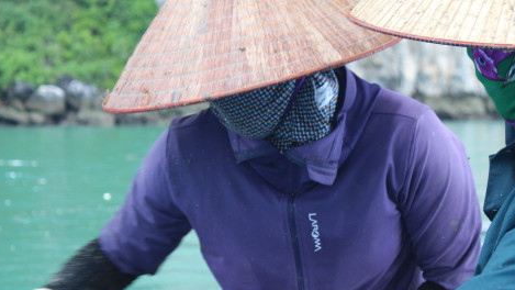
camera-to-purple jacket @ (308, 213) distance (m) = 1.44
